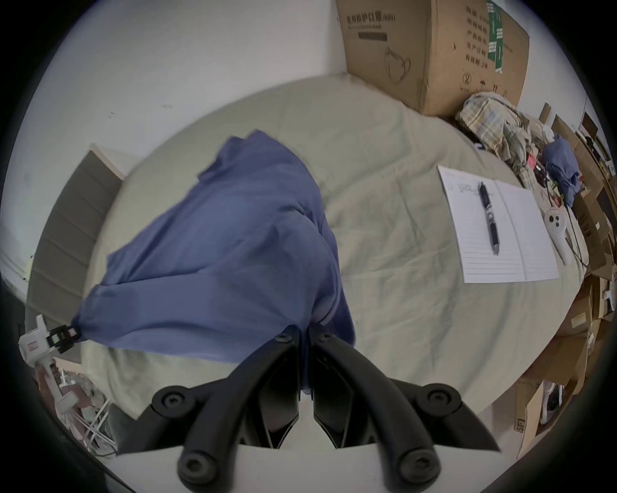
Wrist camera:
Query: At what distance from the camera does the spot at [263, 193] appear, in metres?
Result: 0.281 m.
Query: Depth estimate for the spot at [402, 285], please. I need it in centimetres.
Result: 19.6 cm.
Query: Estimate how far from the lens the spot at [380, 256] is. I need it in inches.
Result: 8.5 in.
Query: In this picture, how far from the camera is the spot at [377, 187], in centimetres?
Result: 25.9 cm.
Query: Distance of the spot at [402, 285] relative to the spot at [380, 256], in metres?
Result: 0.045 m.
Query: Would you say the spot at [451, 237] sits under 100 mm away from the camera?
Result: Nope.
